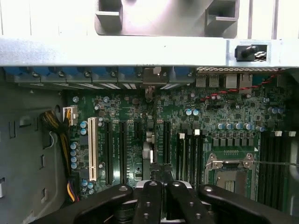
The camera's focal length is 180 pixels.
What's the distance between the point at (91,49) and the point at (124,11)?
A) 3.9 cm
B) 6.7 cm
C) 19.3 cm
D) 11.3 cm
C) 19.3 cm
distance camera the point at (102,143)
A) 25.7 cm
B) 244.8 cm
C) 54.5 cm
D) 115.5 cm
A) 25.7 cm
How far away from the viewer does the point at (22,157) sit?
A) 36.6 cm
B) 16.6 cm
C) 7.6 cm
B) 16.6 cm
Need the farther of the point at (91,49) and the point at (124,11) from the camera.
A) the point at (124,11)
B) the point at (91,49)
A) the point at (124,11)
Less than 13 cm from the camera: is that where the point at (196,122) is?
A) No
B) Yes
A) No
